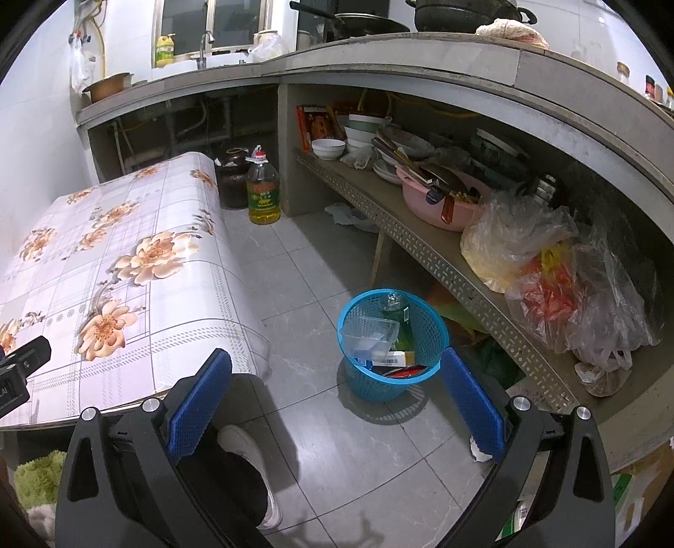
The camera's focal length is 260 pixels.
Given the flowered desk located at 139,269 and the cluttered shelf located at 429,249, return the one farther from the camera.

The cluttered shelf is the more distant one.

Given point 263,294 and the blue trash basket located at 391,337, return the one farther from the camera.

Point 263,294 is the more distant one.

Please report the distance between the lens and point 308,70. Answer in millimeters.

The depth is 559 mm.

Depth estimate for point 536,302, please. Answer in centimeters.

The depth is 31.8 cm.

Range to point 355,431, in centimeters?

57.0 cm.

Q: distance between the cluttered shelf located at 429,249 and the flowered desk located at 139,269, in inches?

approx 20.7 in

